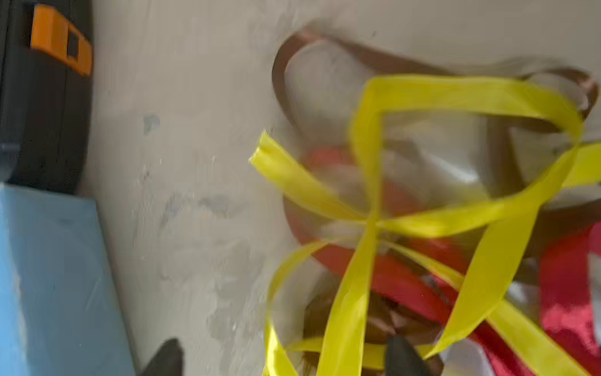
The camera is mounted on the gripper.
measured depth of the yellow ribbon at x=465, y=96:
23.6 cm
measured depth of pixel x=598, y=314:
20.0 cm
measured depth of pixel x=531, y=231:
21.0 cm
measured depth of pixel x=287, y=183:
25.4 cm
